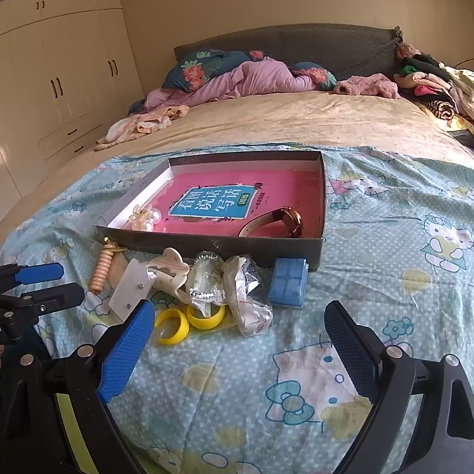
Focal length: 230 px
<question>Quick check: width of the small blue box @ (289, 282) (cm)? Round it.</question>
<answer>3 cm</answer>
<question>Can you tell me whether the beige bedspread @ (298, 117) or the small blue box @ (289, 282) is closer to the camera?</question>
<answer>The small blue box.</answer>
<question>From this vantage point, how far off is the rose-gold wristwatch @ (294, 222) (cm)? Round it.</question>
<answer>Around 24 cm.</answer>
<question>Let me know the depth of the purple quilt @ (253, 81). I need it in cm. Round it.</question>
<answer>124 cm.</answer>
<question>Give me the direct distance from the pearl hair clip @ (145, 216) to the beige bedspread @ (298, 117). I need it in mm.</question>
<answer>637 mm or so.</answer>
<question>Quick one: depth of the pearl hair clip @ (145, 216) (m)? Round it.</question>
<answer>Depth: 0.30 m.</answer>
